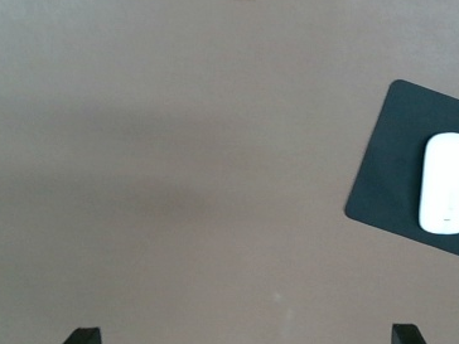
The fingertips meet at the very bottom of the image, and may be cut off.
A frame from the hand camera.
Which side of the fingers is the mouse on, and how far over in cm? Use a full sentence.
Lining my fingers up with the mouse takes a sideways move of 18.9 cm to the right.
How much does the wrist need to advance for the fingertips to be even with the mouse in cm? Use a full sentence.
The approach depth from the fingertips to the mouse is about 34.7 cm.
